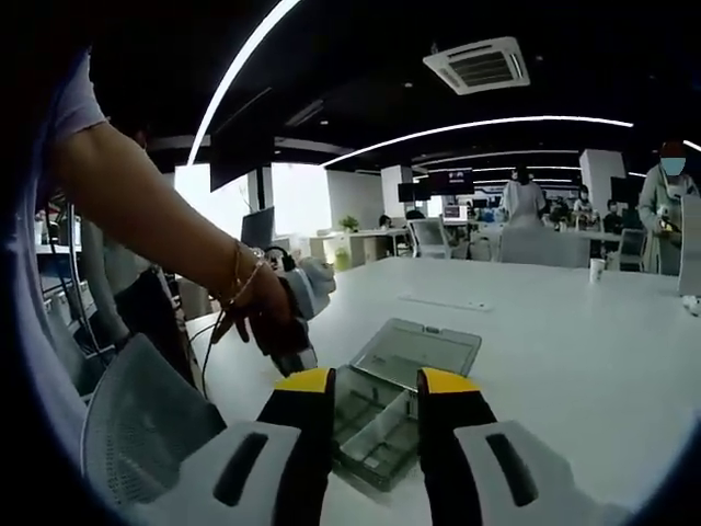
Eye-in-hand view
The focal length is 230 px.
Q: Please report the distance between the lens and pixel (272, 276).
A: I'd estimate 24.2 cm.
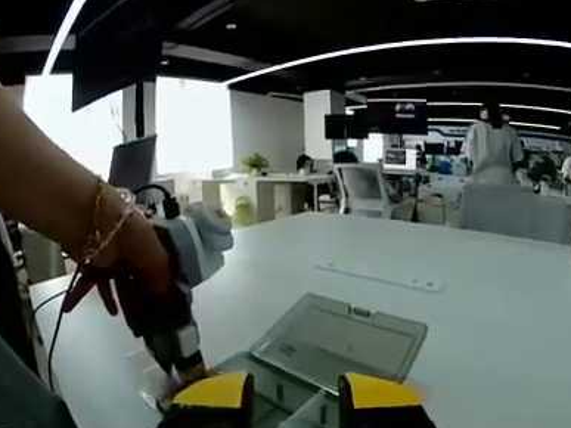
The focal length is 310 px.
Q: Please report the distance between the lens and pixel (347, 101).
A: I'd estimate 582.7 cm.
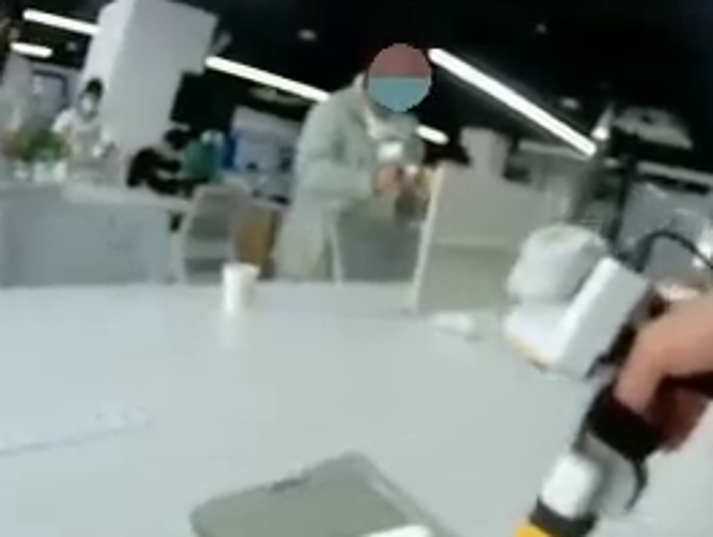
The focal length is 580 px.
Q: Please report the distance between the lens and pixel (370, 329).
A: I'd estimate 120.1 cm.
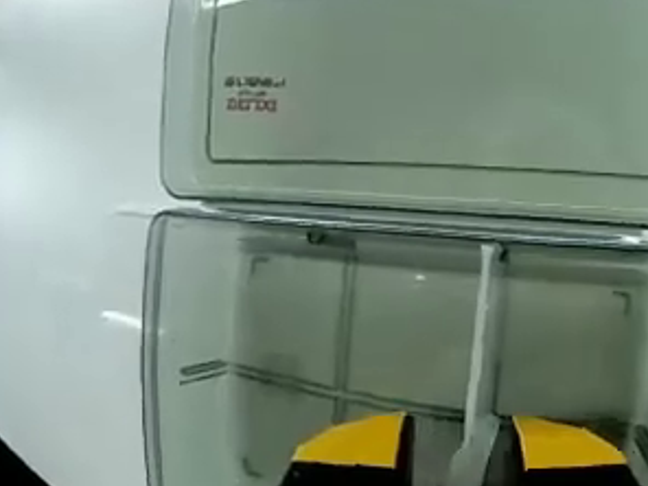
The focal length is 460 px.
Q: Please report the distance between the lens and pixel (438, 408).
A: I'd estimate 14.6 cm.
